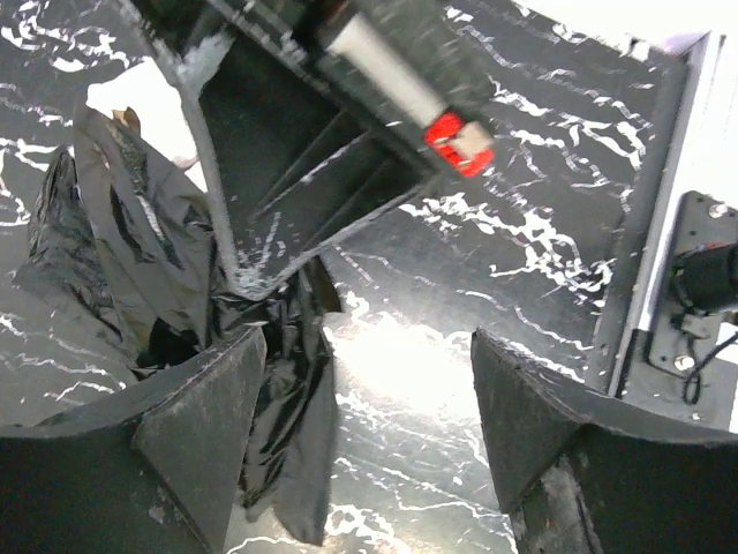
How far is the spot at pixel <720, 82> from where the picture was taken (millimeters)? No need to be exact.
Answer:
524 millimeters
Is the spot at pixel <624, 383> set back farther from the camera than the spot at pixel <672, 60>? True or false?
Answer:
false
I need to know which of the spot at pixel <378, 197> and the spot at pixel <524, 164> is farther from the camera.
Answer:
the spot at pixel <524, 164>
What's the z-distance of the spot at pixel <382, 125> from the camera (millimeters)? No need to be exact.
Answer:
101 millimeters
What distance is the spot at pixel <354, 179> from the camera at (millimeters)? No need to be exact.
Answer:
127 millimeters
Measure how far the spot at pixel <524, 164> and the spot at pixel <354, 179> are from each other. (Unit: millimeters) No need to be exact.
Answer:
391 millimeters
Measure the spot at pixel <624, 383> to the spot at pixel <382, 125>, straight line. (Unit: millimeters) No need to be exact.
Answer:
444 millimeters
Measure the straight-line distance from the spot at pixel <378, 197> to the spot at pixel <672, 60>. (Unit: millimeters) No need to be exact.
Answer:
584 millimeters
